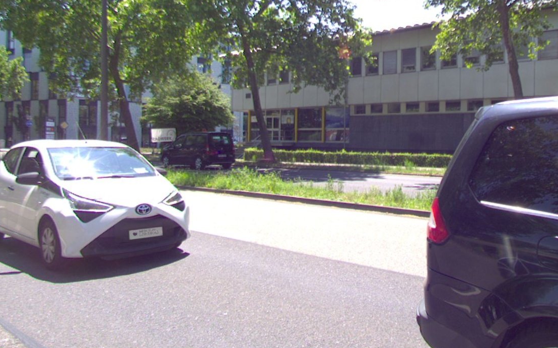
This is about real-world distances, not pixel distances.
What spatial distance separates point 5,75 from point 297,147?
1513 inches

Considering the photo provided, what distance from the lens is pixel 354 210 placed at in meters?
10.7

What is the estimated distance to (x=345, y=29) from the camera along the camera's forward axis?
2699cm

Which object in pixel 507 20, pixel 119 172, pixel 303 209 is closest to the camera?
pixel 119 172

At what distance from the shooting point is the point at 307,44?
79.8 ft

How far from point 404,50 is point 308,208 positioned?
929 inches

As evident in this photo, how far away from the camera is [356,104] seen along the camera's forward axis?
3489 centimetres

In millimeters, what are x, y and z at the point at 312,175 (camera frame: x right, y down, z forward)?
(1498, 63, 22113)

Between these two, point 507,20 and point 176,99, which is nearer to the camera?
point 507,20

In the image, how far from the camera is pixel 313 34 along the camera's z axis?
79.5ft

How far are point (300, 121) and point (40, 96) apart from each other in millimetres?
47196

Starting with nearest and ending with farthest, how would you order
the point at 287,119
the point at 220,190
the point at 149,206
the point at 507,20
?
the point at 149,206 < the point at 220,190 < the point at 507,20 < the point at 287,119

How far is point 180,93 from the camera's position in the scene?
169ft

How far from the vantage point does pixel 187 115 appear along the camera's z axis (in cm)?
4998

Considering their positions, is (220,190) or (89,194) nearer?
(89,194)

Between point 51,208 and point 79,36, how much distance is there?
2828 cm

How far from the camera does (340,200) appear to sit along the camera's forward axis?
38.3 feet

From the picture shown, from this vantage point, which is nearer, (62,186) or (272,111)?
(62,186)

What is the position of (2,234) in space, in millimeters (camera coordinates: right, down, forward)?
(-3585, 750, 7320)

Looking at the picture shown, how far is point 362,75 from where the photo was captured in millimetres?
34469

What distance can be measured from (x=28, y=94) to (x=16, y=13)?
49.6 meters

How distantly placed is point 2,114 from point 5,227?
80425mm

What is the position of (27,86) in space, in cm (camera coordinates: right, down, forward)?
(-2779, -966, 6055)
